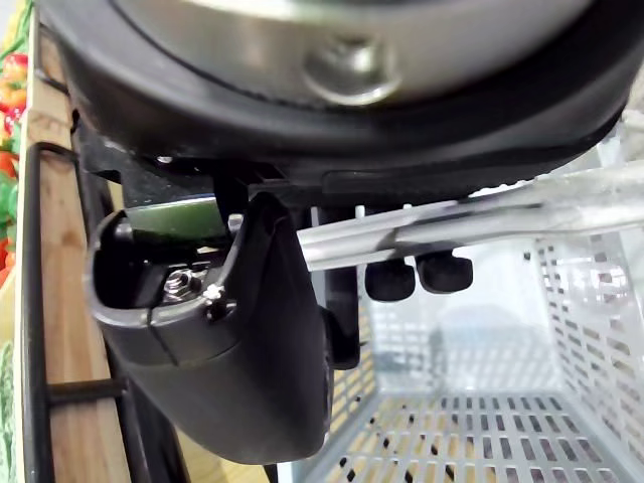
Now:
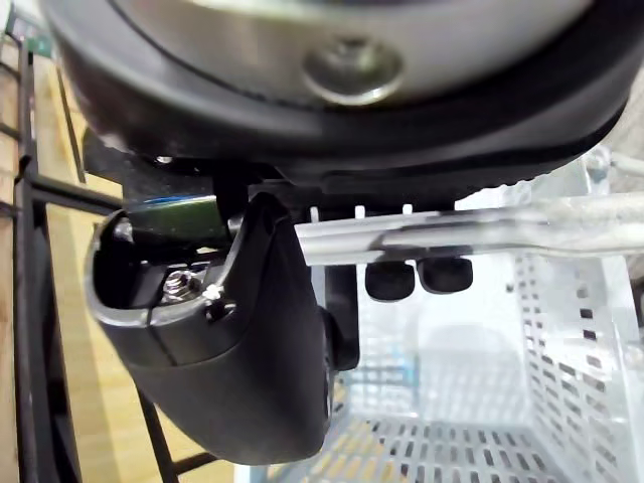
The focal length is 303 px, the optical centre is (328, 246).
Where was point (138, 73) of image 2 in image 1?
on the gripper
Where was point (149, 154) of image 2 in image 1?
on the gripper
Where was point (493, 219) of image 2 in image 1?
moved
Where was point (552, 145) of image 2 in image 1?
on the gripper
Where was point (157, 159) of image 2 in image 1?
on the gripper
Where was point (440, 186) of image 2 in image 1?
on the gripper
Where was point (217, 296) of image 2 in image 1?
on the gripper
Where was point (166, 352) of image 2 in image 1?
on the gripper
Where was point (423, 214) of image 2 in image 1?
moved
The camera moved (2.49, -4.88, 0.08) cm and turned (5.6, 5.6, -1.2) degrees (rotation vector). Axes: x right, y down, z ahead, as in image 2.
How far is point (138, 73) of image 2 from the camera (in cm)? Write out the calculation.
Match in image 1: it moves with the camera, so can't triangulate
Depth by eye ~ 4.3 cm
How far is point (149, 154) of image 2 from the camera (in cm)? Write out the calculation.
Match in image 1: it moves with the camera, so can't triangulate
Depth by eye ~ 5.5 cm
